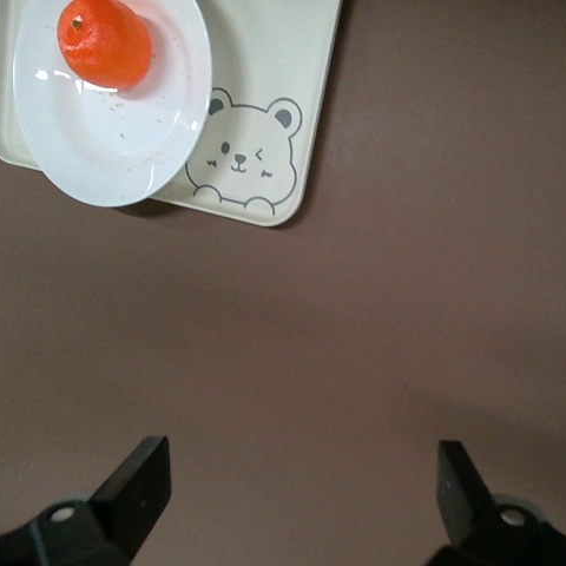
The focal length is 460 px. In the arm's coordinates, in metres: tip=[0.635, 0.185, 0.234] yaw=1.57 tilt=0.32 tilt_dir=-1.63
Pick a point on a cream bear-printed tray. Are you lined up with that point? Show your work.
Cream bear-printed tray: at (244, 173)
Going straight down, the gripper lands at: (410, 328)
Offset right in the image ≈ -0.150 m
Offset up in the image ≈ 0.136 m
Image right, in the arm's axes = (cos(yaw), sin(yaw)) = (cos(1.57), sin(1.57)) = (0.001, 1.000)
Image up, in the arm's axes = (-sin(yaw), cos(yaw)) = (-1.000, 0.001)
Move = offset right × image right + offset up × image up = -0.150 × (0.001, 1.000) + 0.136 × (-1.000, 0.001) = (-0.136, -0.150) m
Goal = tip + move = (0.635, 0.185) + (-0.136, -0.150) = (0.499, 0.035) m
Length of the move = √((-0.136)² + (-0.150)²) = 0.202 m
Lined up (within 0.02 m)? 0.202 ≥ 0.02, so no
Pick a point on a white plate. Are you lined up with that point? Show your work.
White plate: at (111, 146)
Going straight down, the gripper lands at: (410, 328)
Offset right in the image ≈ -0.292 m
Offset up in the image ≈ 0.170 m
Image right, in the arm's axes = (cos(yaw), sin(yaw)) = (cos(1.57), sin(1.57)) = (0.001, 1.000)
Image up, in the arm's axes = (-sin(yaw), cos(yaw)) = (-1.000, 0.001)
Move = offset right × image right + offset up × image up = -0.292 × (0.001, 1.000) + 0.170 × (-1.000, 0.001) = (-0.170, -0.292) m
Goal = tip + move = (0.635, 0.185) + (-0.170, -0.292) = (0.465, -0.107) m
Length of the move = √((-0.170)² + (-0.292)²) = 0.338 m
Lined up (within 0.02 m)? 0.338 ≥ 0.02, so no
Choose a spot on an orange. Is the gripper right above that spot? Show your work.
Orange: at (103, 35)
Going straight down, the gripper lands at: (410, 328)
Offset right in the image ≈ -0.248 m
Offset up in the image ≈ 0.248 m
Image right, in the arm's axes = (cos(yaw), sin(yaw)) = (cos(1.57), sin(1.57)) = (0.001, 1.000)
Image up, in the arm's axes = (-sin(yaw), cos(yaw)) = (-1.000, 0.001)
Move = offset right × image right + offset up × image up = -0.248 × (0.001, 1.000) + 0.248 × (-1.000, 0.001) = (-0.248, -0.248) m
Goal = tip + move = (0.635, 0.185) + (-0.248, -0.248) = (0.387, -0.063) m
Length of the move = √((-0.248)² + (-0.248)²) = 0.351 m
Lined up (within 0.02 m)? 0.351 ≥ 0.02, so no
